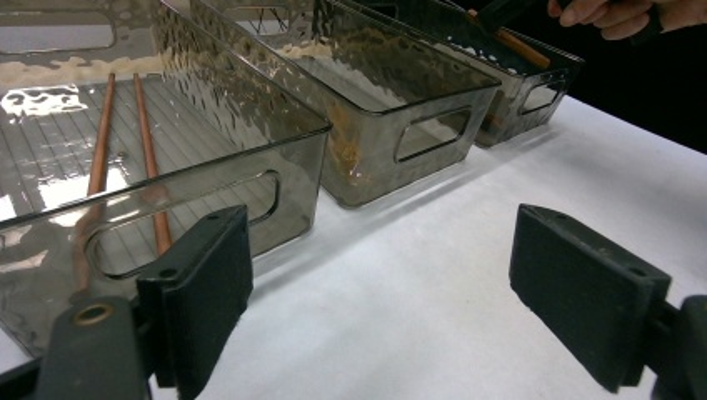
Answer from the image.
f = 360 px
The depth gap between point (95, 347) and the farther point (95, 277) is 90mm.
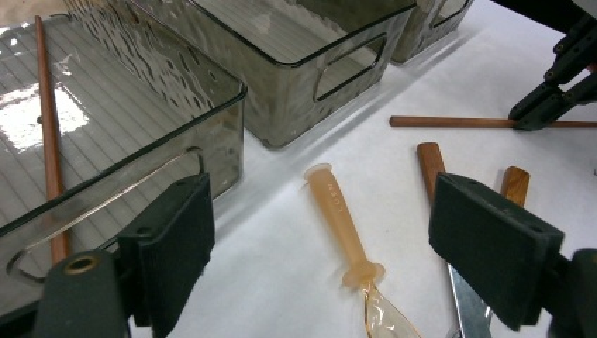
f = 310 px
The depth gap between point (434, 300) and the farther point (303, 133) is 61mm.
